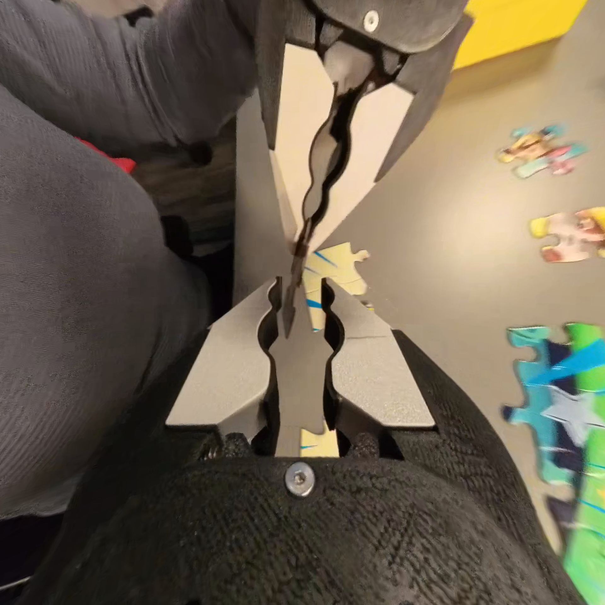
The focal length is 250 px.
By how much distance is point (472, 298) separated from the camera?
224 mm

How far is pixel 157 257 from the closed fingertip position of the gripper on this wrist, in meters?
0.199

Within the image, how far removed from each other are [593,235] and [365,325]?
259 millimetres

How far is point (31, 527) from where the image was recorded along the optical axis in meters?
0.321

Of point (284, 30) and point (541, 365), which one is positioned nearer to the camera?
point (284, 30)

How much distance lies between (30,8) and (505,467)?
16.12 inches

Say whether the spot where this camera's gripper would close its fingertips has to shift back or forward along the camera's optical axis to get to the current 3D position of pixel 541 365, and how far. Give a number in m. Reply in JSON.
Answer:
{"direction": "forward", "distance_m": 0.043}

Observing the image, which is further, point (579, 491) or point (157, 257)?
point (157, 257)

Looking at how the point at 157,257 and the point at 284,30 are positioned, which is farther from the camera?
the point at 157,257

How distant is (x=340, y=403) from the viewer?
70mm

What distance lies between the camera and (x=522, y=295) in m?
0.215

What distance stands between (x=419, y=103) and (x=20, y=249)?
0.842ft

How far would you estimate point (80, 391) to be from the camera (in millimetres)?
188

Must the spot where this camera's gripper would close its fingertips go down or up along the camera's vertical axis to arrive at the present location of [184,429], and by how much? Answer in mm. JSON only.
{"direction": "down", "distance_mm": 45}

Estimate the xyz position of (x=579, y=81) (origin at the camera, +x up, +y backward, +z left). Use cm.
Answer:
(23.0, -26.3, -28.8)

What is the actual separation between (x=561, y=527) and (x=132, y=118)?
508mm

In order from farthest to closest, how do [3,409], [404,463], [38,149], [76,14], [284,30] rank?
1. [76,14]
2. [38,149]
3. [3,409]
4. [284,30]
5. [404,463]

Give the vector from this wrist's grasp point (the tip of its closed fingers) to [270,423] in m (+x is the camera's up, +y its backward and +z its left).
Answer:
(-0.124, -0.080, 0.029)

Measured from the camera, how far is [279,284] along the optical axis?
139 millimetres

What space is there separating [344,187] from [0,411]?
24.3cm

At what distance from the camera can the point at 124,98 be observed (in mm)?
260

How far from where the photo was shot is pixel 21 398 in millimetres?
160

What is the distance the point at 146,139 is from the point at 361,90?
0.285 m

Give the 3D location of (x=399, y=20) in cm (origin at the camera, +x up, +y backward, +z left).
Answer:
(11.5, -10.4, -4.0)

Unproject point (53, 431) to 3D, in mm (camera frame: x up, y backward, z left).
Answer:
(-90, -177, 173)

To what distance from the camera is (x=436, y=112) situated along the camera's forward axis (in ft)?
0.975

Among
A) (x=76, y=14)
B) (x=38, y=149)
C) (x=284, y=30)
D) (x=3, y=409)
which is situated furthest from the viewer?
(x=76, y=14)
